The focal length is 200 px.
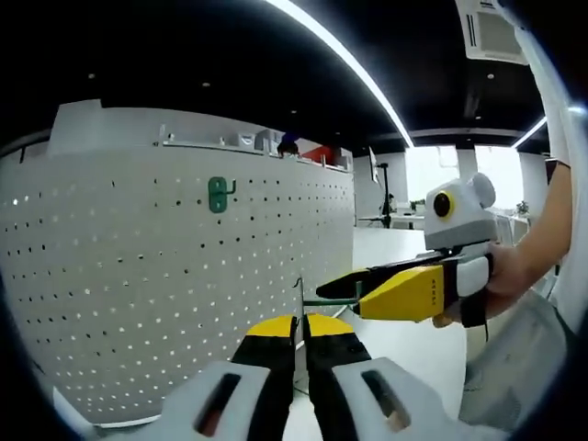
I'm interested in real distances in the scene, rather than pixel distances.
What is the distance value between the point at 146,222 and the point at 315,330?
0.189m

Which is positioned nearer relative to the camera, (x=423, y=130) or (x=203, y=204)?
(x=203, y=204)

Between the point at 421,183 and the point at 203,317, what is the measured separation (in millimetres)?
5686

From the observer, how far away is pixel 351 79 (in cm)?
228.0

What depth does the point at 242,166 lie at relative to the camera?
247 millimetres

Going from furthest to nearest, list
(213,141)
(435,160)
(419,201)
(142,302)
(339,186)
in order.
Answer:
(435,160), (419,201), (213,141), (339,186), (142,302)

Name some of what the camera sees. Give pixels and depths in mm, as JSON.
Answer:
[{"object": "white tabletop", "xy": [404, 331], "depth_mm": 356}, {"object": "white pegboard mounting plate", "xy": [138, 294], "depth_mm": 148}]

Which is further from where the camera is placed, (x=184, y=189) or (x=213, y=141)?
(x=213, y=141)

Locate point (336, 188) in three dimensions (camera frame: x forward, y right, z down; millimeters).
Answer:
(439, 94, -82)

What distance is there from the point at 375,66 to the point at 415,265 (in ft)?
10.172

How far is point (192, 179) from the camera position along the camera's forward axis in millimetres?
197

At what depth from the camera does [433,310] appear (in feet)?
0.259

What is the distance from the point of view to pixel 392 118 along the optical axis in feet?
9.214

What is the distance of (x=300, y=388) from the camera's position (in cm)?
24.2

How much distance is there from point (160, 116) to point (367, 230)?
2963 millimetres

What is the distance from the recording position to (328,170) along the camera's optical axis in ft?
1.347

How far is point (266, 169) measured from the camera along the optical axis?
0.281 m

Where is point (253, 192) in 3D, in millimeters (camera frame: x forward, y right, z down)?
(265, -60, -45)
